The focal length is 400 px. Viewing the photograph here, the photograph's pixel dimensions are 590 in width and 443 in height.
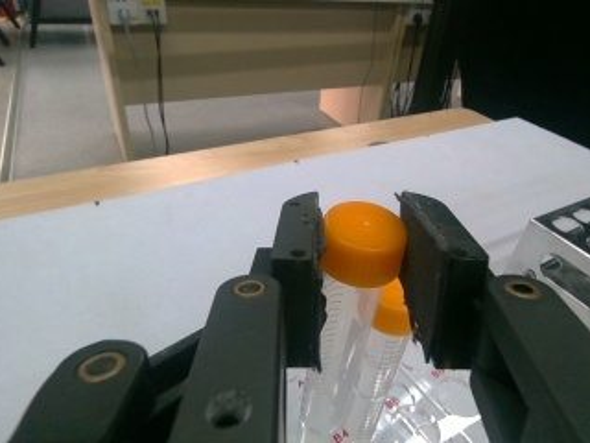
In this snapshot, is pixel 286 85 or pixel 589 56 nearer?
pixel 589 56

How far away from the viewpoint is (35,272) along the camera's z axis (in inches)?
11.17

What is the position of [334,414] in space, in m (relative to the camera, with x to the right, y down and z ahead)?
(0.012, 0.060, 0.123)

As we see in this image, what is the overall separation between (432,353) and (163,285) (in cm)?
23.2

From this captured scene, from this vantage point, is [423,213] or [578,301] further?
[578,301]

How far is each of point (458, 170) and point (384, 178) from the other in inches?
3.80

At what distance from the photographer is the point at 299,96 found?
2561 mm

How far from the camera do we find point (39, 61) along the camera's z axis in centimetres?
288.6

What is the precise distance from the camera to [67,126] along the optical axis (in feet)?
6.769

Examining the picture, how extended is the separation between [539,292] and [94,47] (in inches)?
152.31

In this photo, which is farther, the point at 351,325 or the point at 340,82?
the point at 340,82

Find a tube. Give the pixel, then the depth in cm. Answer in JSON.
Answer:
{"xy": [354, 277], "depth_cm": 9.7}

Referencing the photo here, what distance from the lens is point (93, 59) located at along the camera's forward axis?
299.9 cm

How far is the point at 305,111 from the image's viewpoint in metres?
2.374

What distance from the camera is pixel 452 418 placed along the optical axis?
20.7cm

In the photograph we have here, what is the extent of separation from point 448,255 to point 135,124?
1755 mm

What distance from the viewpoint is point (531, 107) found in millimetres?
1203

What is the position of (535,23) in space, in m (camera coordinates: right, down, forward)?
(0.714, -0.588, 1.136)
